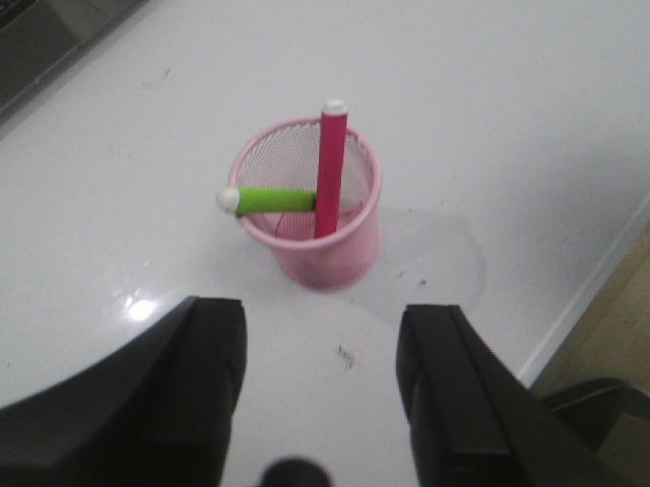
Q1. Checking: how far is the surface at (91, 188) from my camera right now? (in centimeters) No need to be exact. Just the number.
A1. 43

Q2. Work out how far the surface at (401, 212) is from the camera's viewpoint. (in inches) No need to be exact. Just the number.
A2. 15

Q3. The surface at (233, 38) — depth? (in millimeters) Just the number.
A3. 471

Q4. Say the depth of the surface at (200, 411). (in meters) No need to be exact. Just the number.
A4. 0.08

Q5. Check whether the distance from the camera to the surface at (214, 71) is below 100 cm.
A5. yes

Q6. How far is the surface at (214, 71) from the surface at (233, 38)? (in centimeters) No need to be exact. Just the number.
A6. 4

